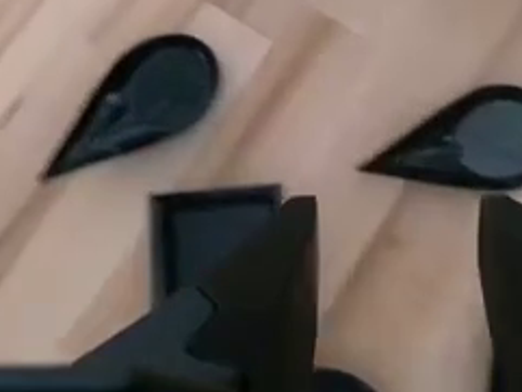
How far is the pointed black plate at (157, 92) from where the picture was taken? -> 0.338 m
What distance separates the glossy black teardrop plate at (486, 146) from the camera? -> 0.326 m
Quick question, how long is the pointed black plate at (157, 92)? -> 0.076 m
